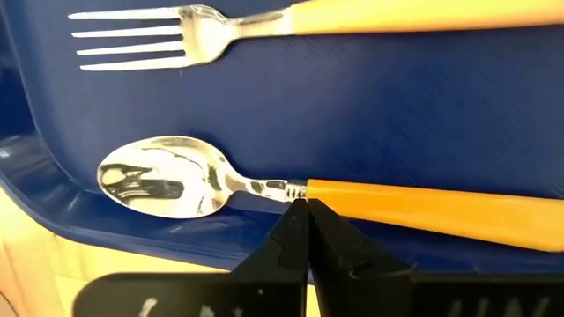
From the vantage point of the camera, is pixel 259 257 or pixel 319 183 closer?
pixel 259 257

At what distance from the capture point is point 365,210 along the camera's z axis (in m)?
0.112

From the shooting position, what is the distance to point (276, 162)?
13.1cm

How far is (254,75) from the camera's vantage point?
0.123 m

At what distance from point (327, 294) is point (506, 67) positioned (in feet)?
0.306

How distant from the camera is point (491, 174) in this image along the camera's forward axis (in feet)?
0.347

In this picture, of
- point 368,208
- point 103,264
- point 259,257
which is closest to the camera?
point 259,257

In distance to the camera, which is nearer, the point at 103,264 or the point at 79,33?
the point at 79,33

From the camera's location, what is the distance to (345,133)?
0.119 m

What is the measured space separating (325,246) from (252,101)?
77 millimetres

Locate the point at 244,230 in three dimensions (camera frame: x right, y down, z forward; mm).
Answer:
(-19, 33, 136)

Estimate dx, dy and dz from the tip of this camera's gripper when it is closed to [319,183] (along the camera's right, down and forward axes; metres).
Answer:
(0.004, -0.010, 0.009)

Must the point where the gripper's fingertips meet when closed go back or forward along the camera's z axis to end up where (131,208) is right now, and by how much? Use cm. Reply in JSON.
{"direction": "forward", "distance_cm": 3.9}

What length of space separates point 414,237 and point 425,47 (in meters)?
0.074

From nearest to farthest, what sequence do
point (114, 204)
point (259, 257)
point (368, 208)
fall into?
point (259, 257)
point (368, 208)
point (114, 204)

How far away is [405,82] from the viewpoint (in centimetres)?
10.5

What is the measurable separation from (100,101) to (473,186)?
0.182 metres

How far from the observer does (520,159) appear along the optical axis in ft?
0.334

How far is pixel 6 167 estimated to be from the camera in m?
0.156

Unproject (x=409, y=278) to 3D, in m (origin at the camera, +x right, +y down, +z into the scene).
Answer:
(0.016, 0.015, 0.037)

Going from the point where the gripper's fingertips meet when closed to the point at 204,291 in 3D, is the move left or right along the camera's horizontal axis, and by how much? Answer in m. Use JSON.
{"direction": "left", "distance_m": 0.020}

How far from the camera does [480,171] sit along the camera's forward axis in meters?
0.106

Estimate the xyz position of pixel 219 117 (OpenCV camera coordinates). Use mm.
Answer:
(-30, -20, 133)

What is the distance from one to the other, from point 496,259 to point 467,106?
6.0 cm

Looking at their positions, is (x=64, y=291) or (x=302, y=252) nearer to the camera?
(x=302, y=252)

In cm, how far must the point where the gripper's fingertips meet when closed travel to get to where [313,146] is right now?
3.0

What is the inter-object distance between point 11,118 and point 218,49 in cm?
13.3
